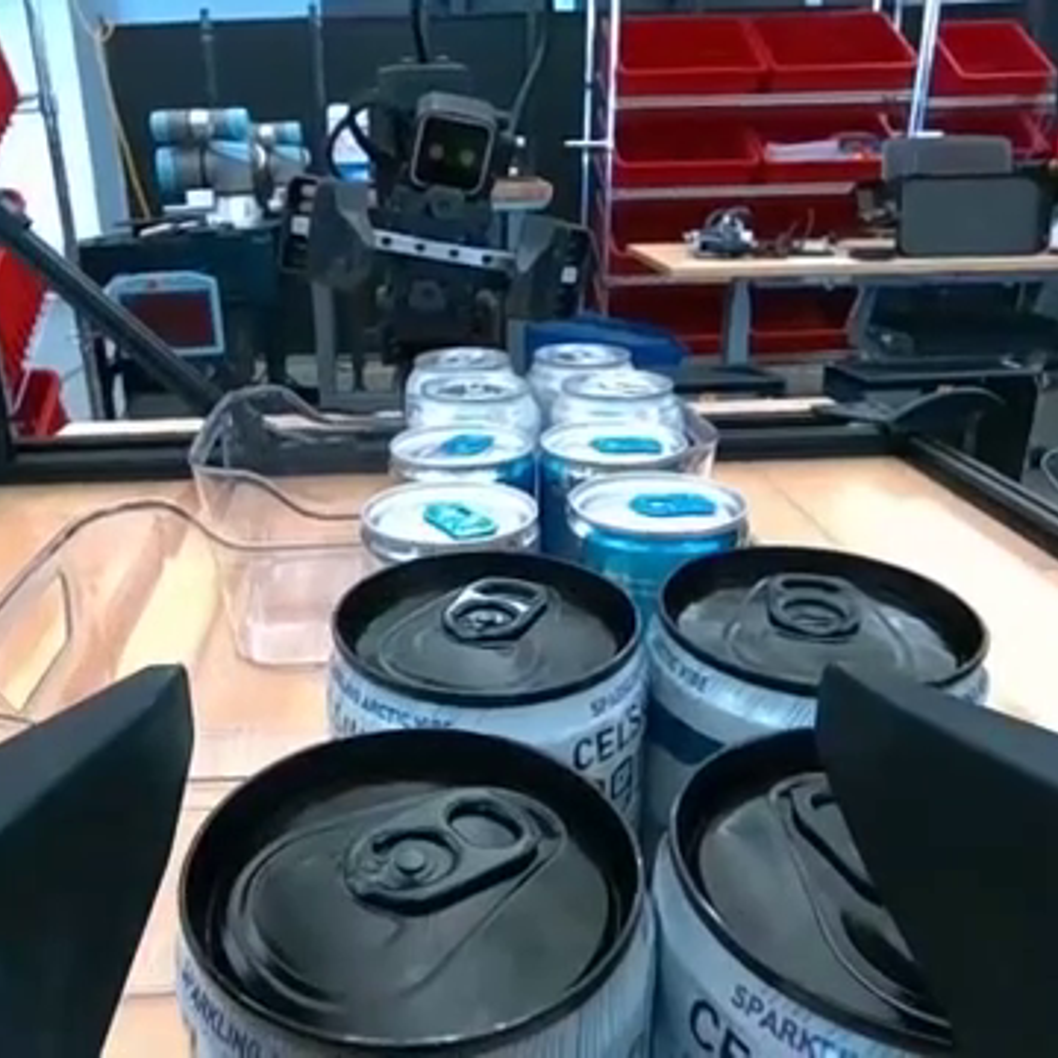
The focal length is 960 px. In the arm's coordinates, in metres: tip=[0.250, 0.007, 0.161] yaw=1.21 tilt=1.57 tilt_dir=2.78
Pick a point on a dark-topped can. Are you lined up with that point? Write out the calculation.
Dark-topped can: pixel (415, 912)
Where the gripper would land, going straight down: (513, 884)
Gap right in the image ≈ -0.012 m
Gap up in the image ≈ -0.003 m
Image right, in the arm's axes = (cos(yaw), sin(yaw)) = (cos(1.21), sin(1.21)) = (0.353, 0.936)
Image up, in the arm's axes = (-sin(yaw), cos(yaw)) = (-0.936, 0.353)
Move = gap right × image right + gap up × image up = -0.012 × (0.353, 0.936) + (-0.003) × (-0.936, 0.353) = (-0.001, -0.012) m
Target = tip + move = (0.250, 0.007) + (-0.001, -0.012) = (0.249, -0.005) m
Length of the move = √((-0.001)² + (-0.012)²) = 0.012 m
Lined up (within 0.02 m)? 0.012 < 0.02, so yes
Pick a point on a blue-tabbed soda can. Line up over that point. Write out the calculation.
Blue-tabbed soda can: pixel (650, 518)
Where the gripper would land, going straight down: (513, 884)
Gap right in the image ≈ 0.055 m
Gap up in the image ≈ 0.162 m
Image right, in the arm's axes = (cos(yaw), sin(yaw)) = (cos(1.21), sin(1.21)) = (0.353, 0.936)
Image up, in the arm's axes = (-sin(yaw), cos(yaw)) = (-0.936, 0.353)
Move = gap right × image right + gap up × image up = 0.055 × (0.353, 0.936) + 0.162 × (-0.936, 0.353) = (-0.132, 0.109) m
Target = tip + move = (0.250, 0.007) + (-0.132, 0.109) = (0.118, 0.116) m
Length of the move = √((-0.132)² + 0.109²) = 0.171 m
Lined up before moving (within 0.02 m)? 0.171 ≥ 0.02, so no
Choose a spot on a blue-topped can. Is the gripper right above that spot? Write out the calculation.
Blue-topped can: pixel (442, 454)
Where the gripper would land, going straight down: (513, 884)
Gap right in the image ≈ -0.003 m
Gap up in the image ≈ 0.232 m
Image right, in the arm's axes = (cos(yaw), sin(yaw)) = (cos(1.21), sin(1.21)) = (0.353, 0.936)
Image up, in the arm's axes = (-sin(yaw), cos(yaw)) = (-0.936, 0.353)
Move = gap right × image right + gap up × image up = -0.003 × (0.353, 0.936) + 0.232 × (-0.936, 0.353) = (-0.218, 0.079) m
Target = tip + move = (0.250, 0.007) + (-0.218, 0.079) = (0.032, 0.086) m
Length of the move = √((-0.218)² + 0.079²) = 0.232 m
Lined up (within 0.02 m)? 0.232 ≥ 0.02, so no
